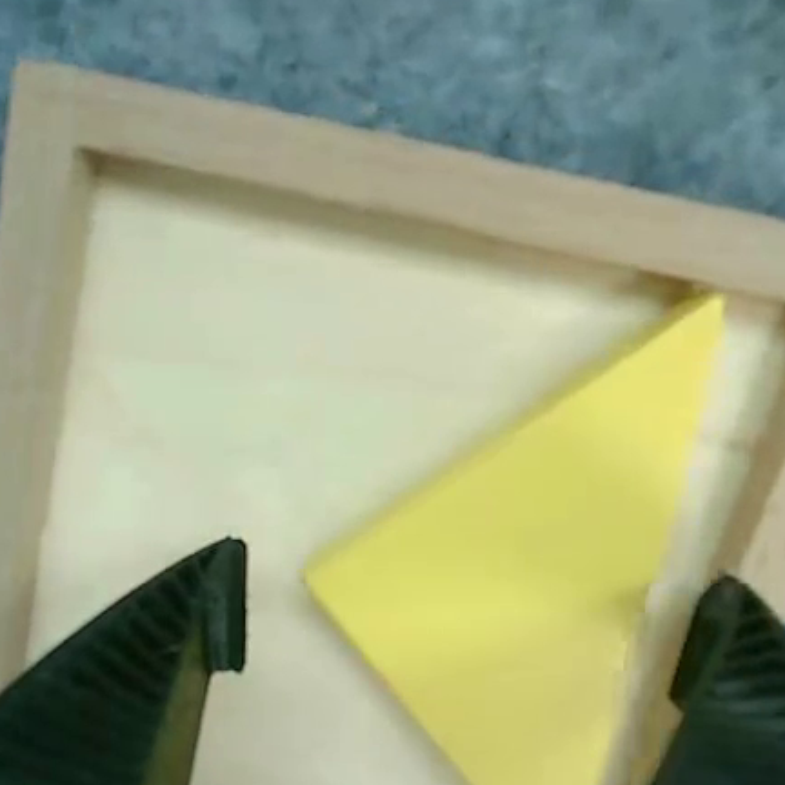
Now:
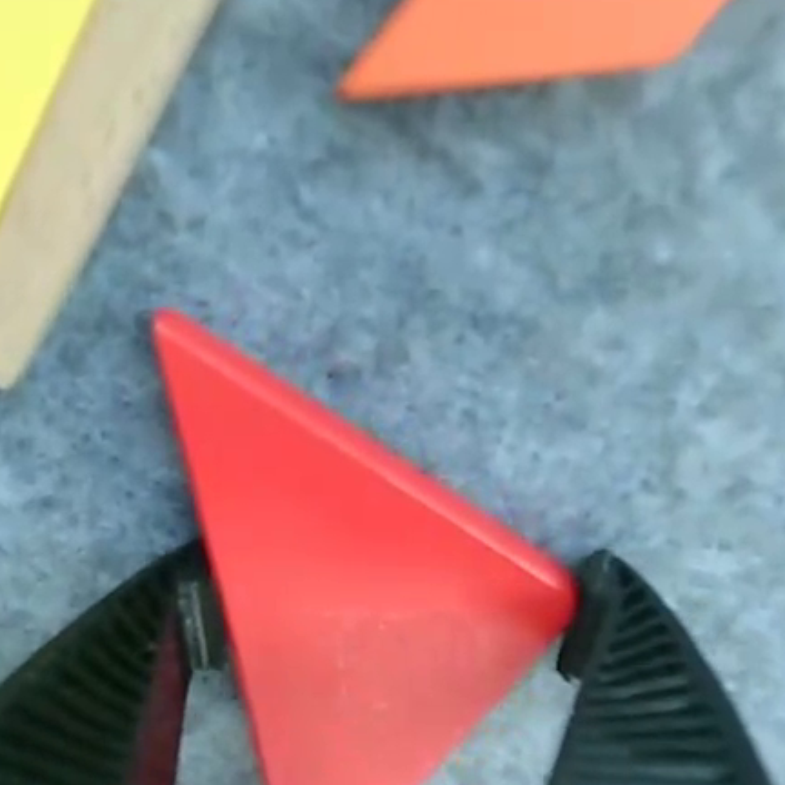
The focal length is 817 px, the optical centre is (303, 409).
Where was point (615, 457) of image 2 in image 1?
out of view
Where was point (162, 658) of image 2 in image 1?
on the gripper
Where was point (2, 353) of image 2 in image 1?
out of view
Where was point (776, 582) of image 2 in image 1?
out of view
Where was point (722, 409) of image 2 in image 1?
out of view
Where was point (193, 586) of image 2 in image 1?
on the gripper
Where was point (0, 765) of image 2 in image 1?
on the gripper
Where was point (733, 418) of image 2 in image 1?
out of view
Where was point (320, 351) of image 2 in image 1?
out of view
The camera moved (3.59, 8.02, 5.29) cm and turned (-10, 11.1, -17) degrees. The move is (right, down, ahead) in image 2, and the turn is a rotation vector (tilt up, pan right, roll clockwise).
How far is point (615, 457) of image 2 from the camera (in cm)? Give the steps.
Same point in image 1: out of view, so can't triangulate
Depth ≈ 10.9 cm
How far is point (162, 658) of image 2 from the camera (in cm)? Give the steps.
Same point in image 1: it moves with the camera, so can't triangulate
Depth ≈ 9.7 cm
